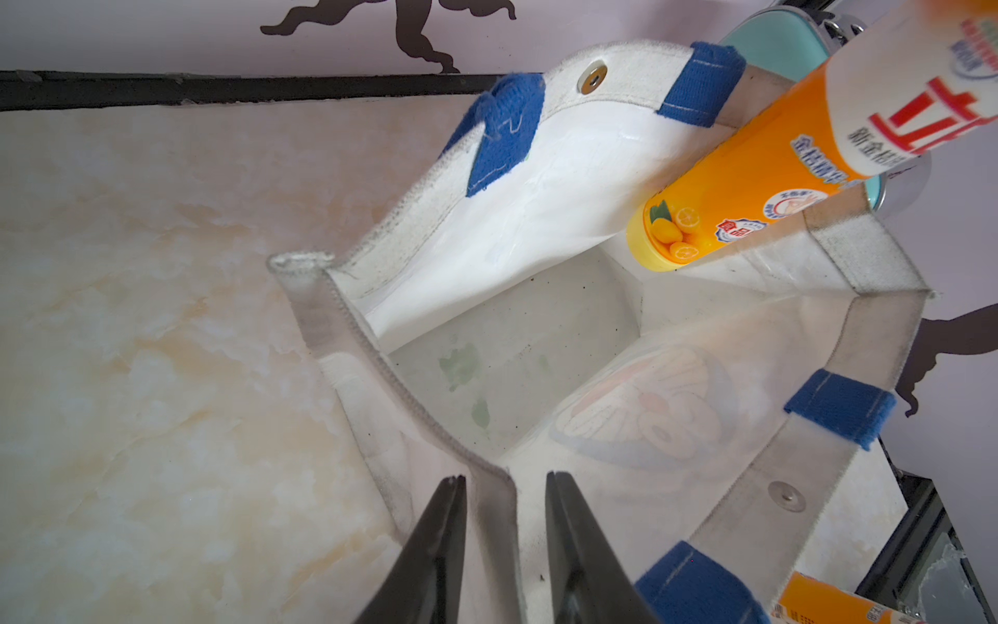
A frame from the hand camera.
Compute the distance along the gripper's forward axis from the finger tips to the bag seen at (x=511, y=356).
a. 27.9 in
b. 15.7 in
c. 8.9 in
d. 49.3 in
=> c
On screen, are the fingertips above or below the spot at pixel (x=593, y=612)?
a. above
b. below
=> a
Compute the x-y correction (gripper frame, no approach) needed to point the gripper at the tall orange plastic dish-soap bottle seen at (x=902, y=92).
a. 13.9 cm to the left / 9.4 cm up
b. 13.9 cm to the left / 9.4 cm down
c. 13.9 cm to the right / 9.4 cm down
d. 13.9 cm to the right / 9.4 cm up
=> d
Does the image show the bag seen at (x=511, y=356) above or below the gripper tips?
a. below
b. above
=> b
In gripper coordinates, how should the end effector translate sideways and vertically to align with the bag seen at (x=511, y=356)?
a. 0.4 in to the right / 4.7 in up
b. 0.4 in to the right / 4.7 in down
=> b
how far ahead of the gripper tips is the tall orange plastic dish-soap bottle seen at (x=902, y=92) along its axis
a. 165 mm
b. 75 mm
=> b
